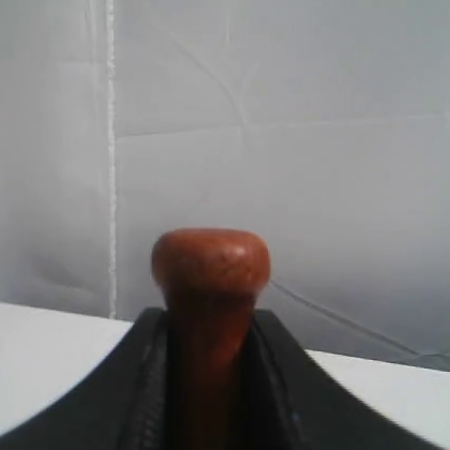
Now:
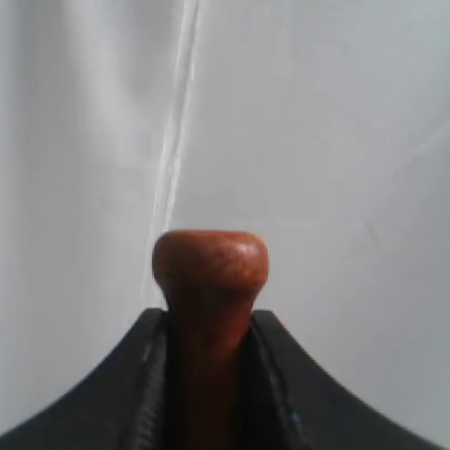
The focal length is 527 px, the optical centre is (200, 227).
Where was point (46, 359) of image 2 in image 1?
out of view
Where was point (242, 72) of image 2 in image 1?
out of view
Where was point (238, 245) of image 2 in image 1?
moved
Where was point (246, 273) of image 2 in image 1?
moved
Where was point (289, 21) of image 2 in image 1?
out of view
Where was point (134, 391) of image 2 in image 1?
on the gripper
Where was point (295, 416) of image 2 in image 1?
on the gripper
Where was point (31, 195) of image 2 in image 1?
out of view
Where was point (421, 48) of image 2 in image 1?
out of view
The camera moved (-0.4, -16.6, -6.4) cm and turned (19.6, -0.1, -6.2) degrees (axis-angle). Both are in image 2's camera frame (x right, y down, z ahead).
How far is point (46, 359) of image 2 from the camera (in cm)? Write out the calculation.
In image 1: out of view, so can't triangulate
Estimated depth ≈ 59.9 cm
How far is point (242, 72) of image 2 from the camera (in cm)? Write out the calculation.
In image 1: out of view, so can't triangulate
Estimated depth ≈ 54.4 cm
